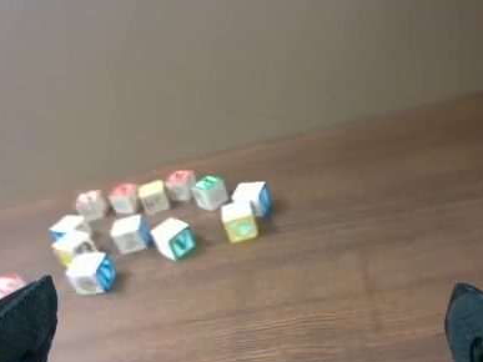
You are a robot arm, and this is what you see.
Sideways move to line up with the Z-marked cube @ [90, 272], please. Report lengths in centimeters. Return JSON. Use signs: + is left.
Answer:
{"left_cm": 16.2}
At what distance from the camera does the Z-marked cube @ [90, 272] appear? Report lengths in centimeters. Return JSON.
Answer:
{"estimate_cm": 40.0}
